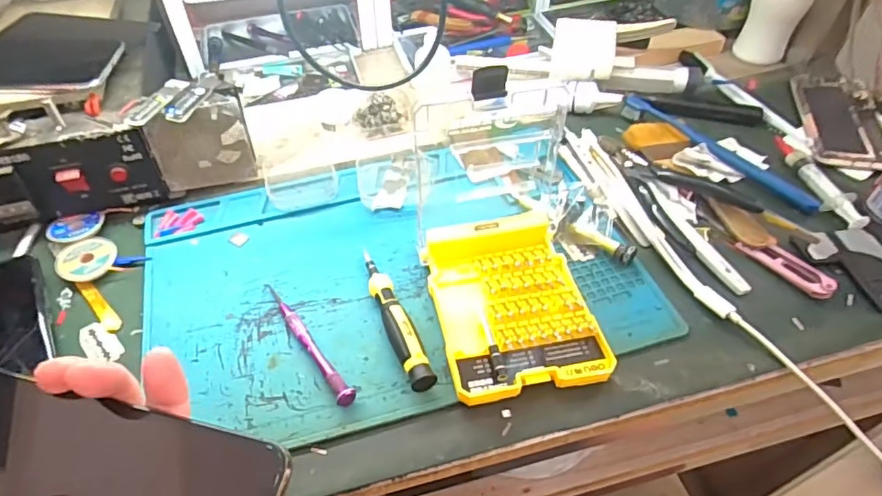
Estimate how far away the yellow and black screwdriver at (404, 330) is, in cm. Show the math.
Opposite edges: (364, 252), (428, 390)
Actual size parallel to the image plane ~ 11.0 cm
Size in pixels = sqrt((428 - 364)**2 + (390 - 252)**2) = 152 px
Focal length ~ 550 px
Depth = focal length * actual size / size in pixels = 550 * 11.0 / 152 = 39.8 cm
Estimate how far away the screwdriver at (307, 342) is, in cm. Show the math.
Opposite edges: (273, 287), (351, 404)
Actual size parallel to the image plane ~ 10.1 cm
Size in pixels = sqrt((351 - 273)**2 + (404 - 287)**2) = 141 px
Depth = focal length * actual size / size in pixels = 550 * 10.1 / 141 = 39.4 cm
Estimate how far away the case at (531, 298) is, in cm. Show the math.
Opposite edges: (484, 221), (516, 396)
Actual size parallel to the image plane ~ 12.7 cm
Size in pixels = sqrt((516 - 484)**2 + (396 - 221)**2) = 178 px
Depth = focal length * actual size / size in pixels = 550 * 12.7 / 178 = 39.2 cm
